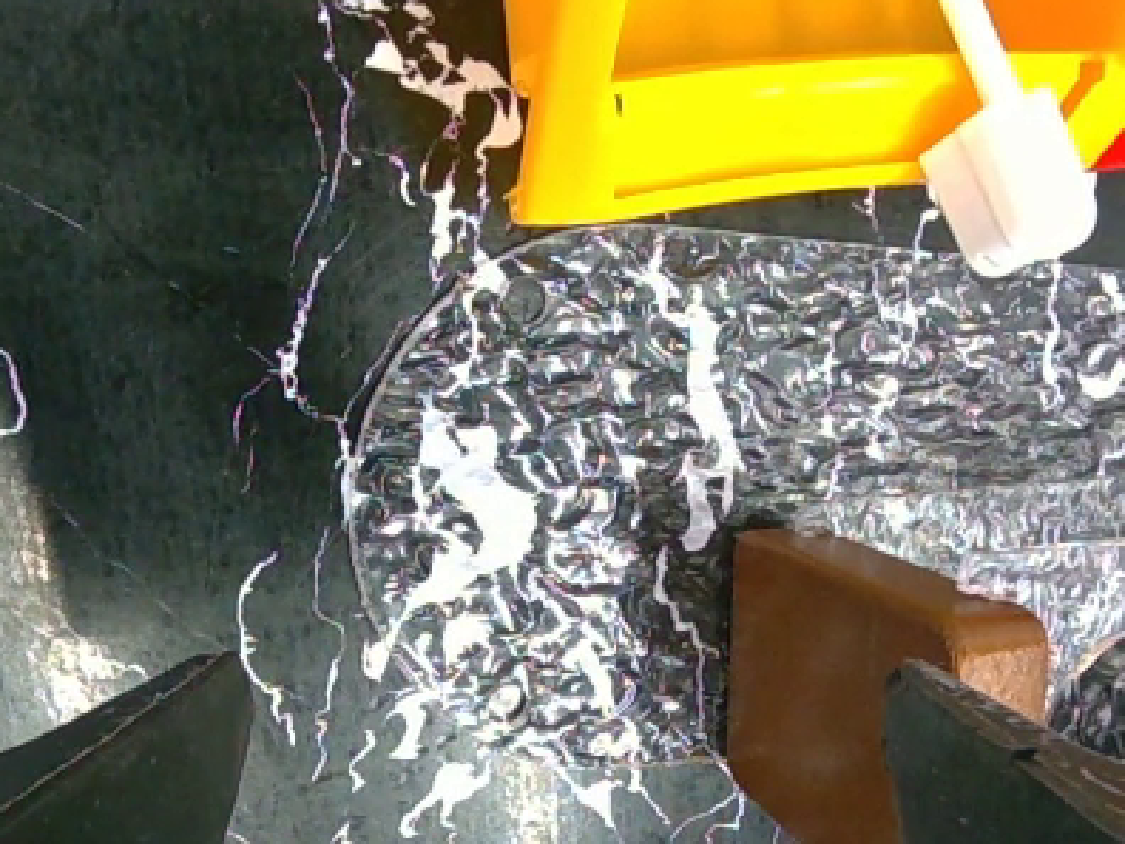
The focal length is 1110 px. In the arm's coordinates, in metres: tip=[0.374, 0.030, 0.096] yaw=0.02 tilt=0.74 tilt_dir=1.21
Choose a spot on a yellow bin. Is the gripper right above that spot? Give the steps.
Yellow bin: at (728, 32)
Where the gripper would land: (432, 563)
Gap right in the image: about 0.060 m
Gap up in the image: about 0.106 m
Image right, in the arm's axes = (cos(yaw), sin(yaw)) = (cos(0.02), sin(0.02)) = (1.000, 0.020)
Image up, in the arm's axes = (-sin(yaw), cos(yaw)) = (-0.020, 1.000)
Move = gap right * image right + gap up * image up = 0.060 * (1.000, 0.020) + 0.106 * (-0.020, 1.000) = (0.058, 0.107) m
New position = tip + move = (0.374, 0.030) + (0.058, 0.107) = (0.432, 0.137) m
Distance to move = sqrt(0.058^2 + 0.107^2) = 0.122 m
Lined up (within 0.02 m)? 0.122 >= 0.02, so no
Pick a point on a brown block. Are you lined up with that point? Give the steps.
Brown block: at (830, 615)
Where the gripper would land: (432, 563)
Gap right in the image: about 0.066 m
Gap up in the image: about -0.004 m
Image right, in the arm's axes = (cos(yaw), sin(yaw)) = (cos(0.02), sin(0.02)) = (1.000, 0.020)
Image up, in the arm's axes = (-sin(yaw), cos(yaw)) = (-0.020, 1.000)
Move = gap right * image right + gap up * image up = 0.066 * (1.000, 0.020) + (-0.004) * (-0.020, 1.000) = (0.066, -0.003) m
New position = tip + move = (0.374, 0.030) + (0.066, -0.003) = (0.440, 0.027) m
Distance to move = sqrt(0.066^2 + (-0.003)^2) = 0.066 m
Lined up (within 0.02 m)? 0.066 >= 0.02, so no
